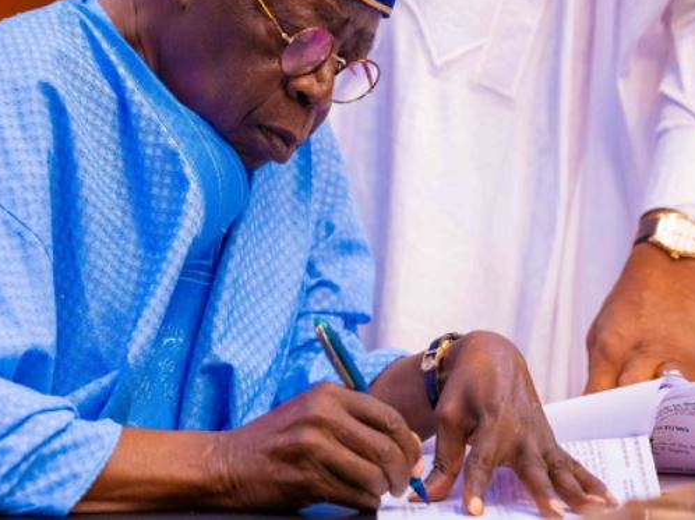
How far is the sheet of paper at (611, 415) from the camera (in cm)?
208.8
